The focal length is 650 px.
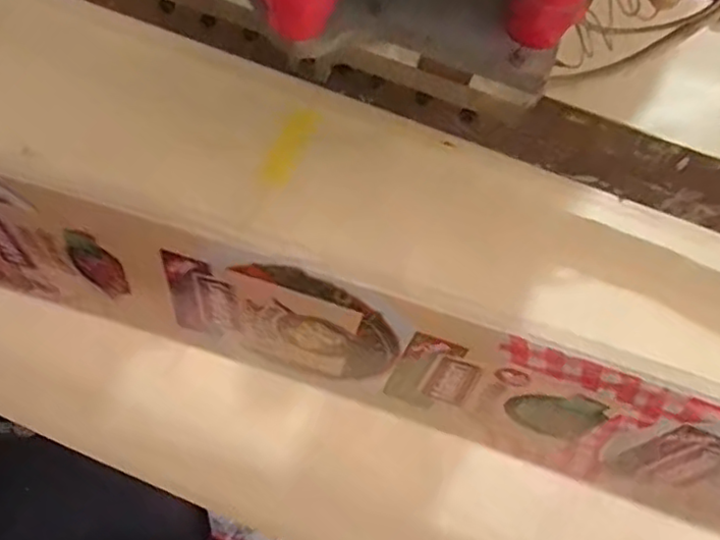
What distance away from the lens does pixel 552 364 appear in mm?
249

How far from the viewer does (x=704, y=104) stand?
0.506m

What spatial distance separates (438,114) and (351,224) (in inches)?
3.61

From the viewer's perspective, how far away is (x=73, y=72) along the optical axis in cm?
49.2

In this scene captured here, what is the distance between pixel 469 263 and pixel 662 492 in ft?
0.613

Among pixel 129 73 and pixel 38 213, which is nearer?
pixel 38 213

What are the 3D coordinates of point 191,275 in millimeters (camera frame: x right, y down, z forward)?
(-73, 3, 276)

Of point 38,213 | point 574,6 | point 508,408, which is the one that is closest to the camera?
point 38,213

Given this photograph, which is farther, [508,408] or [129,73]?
[129,73]

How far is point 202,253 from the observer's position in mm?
262

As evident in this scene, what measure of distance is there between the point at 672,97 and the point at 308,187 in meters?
0.272

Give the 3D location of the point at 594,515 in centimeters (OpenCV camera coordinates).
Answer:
(13.5, 14.4, 38.7)

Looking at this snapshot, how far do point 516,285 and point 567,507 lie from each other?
0.143 m

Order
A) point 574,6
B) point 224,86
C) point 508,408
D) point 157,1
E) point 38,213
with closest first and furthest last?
point 38,213
point 508,408
point 574,6
point 157,1
point 224,86

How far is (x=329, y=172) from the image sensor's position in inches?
18.15

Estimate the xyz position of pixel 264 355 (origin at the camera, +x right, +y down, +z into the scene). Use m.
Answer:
(-0.050, 0.044, 0.327)

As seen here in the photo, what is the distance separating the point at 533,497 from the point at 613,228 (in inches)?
7.38

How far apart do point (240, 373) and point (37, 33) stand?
0.311 m

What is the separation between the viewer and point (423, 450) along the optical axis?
1.261 ft

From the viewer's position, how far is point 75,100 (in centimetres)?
49.7

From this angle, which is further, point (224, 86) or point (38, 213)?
point (224, 86)

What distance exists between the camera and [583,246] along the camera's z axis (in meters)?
0.452

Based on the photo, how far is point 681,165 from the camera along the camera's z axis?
1.368 ft
